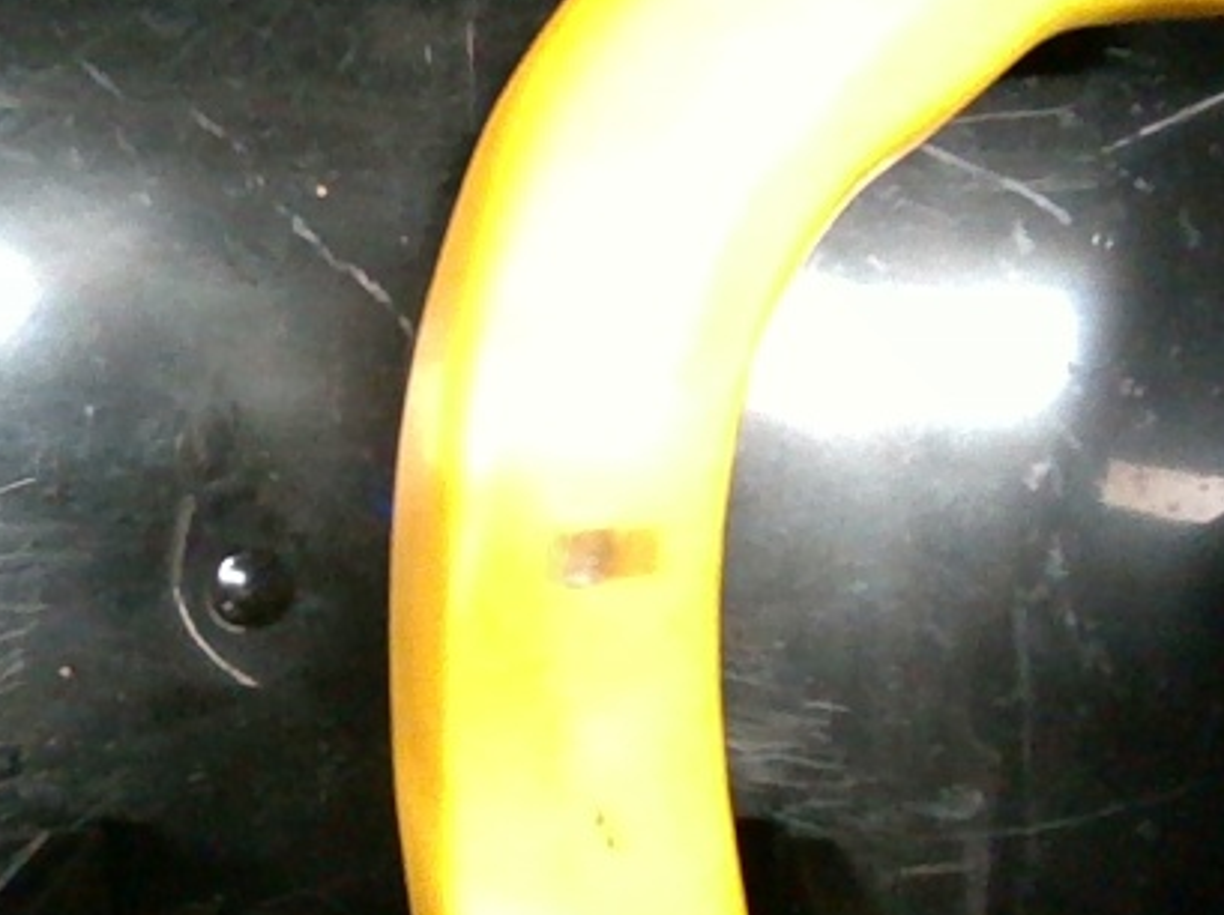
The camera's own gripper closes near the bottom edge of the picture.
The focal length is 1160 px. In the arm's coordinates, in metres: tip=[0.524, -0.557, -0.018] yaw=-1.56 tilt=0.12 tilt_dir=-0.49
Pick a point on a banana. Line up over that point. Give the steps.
Banana: at (600, 641)
Going straight down, the gripper lands at: (445, 908)
Offset right in the picture ≈ 0.016 m
Offset up in the picture ≈ 0.045 m
Picture right, in the arm's axes = (cos(yaw), sin(yaw)) = (cos(-1.56), sin(-1.56)) = (0.011, -1.000)
Picture up, in the arm's axes = (-sin(yaw), cos(yaw)) = (1.000, 0.011)
Move = offset right * picture right + offset up * picture up = 0.016 * (0.011, -1.000) + 0.045 * (1.000, 0.011) = (0.045, -0.016) m
New position = tip + move = (0.524, -0.557) + (0.045, -0.016) = (0.569, -0.573) m
Length of the move = sqrt(0.045^2 + (-0.016)^2) = 0.048 m
Lined up already (within 0.02 m)? 0.048 >= 0.02, so no
